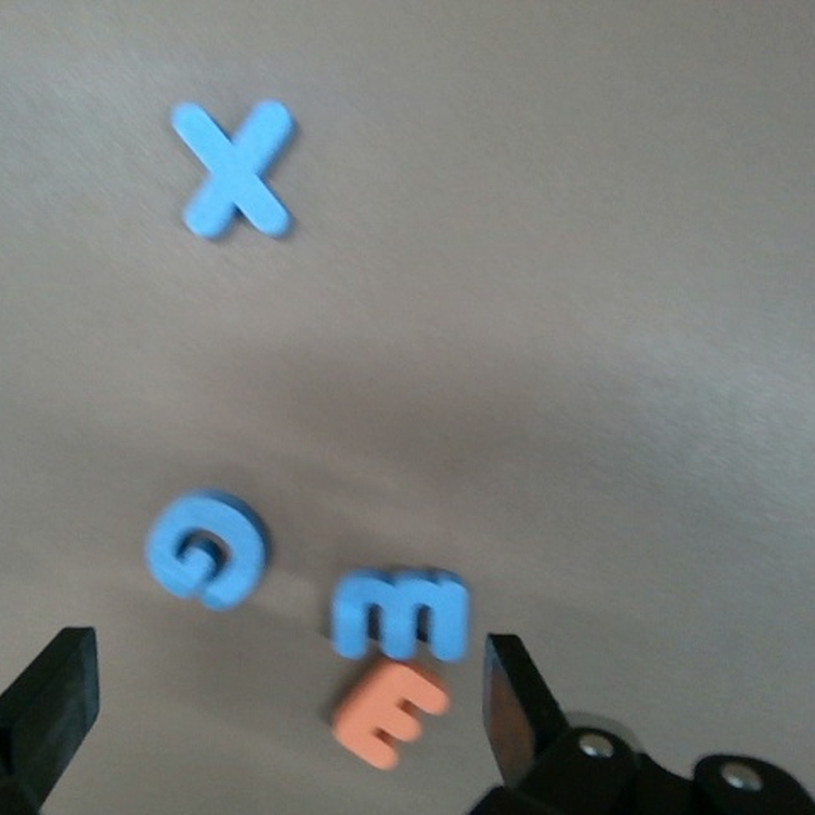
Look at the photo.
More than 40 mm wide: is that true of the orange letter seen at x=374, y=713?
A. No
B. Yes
A
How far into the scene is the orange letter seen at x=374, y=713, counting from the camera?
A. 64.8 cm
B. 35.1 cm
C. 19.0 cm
C
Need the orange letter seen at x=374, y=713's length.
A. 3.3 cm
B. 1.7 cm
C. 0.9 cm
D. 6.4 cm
A
